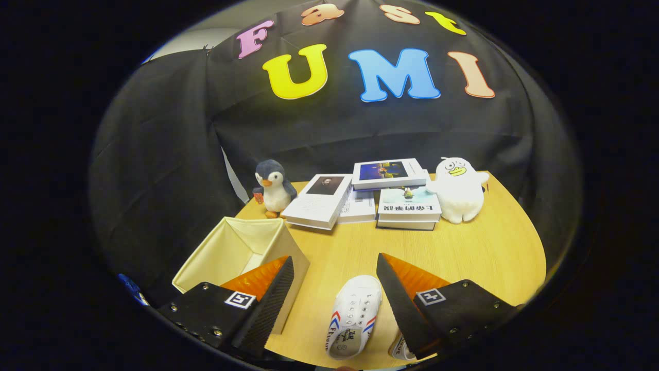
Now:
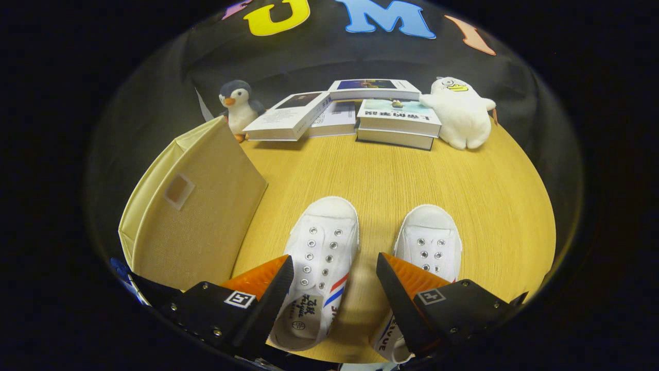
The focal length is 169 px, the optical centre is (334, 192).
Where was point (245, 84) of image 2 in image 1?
[279, 166]
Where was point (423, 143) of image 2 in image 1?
[428, 226]
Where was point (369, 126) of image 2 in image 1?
[386, 218]
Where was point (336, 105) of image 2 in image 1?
[358, 192]
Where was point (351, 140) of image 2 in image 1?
[372, 227]
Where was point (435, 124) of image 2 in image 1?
[437, 213]
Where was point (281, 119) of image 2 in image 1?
[317, 211]
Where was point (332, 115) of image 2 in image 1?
[355, 203]
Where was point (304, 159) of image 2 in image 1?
[337, 243]
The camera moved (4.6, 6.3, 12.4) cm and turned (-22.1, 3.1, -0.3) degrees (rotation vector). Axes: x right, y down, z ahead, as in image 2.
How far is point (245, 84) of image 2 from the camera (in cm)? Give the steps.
In image 1: (279, 166)
Lens distortion: too large to triangulate
Estimated depth ~ 34.7 cm
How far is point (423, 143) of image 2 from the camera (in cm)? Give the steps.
In image 1: (428, 226)
Lens distortion: too large to triangulate
Estimated depth ~ 30.3 cm
